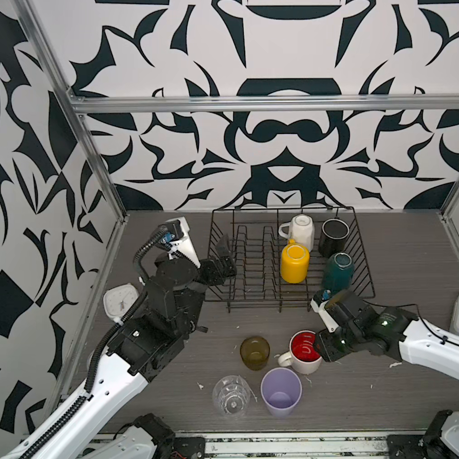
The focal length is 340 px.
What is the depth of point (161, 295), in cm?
46.7
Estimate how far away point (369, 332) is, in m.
0.597
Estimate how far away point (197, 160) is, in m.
1.125
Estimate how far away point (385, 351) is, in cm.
57.8
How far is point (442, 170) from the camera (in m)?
1.153
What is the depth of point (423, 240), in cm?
119.7
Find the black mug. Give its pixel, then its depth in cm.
(335, 232), 101.8 cm
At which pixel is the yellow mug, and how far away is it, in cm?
(295, 256), 95.8 cm
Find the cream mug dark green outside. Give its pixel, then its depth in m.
(340, 265), 0.921 m
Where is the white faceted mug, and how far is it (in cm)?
(301, 227), 101.2 cm
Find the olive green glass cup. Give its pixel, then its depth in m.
(254, 352), 0.895 m
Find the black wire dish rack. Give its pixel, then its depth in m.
(291, 254), 0.960 m
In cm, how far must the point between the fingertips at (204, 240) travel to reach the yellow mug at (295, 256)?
33.5
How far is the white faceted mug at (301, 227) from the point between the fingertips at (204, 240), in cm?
39.3
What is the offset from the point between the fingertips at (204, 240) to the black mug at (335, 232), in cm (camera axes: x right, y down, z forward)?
32.6, -2.9, 32.4
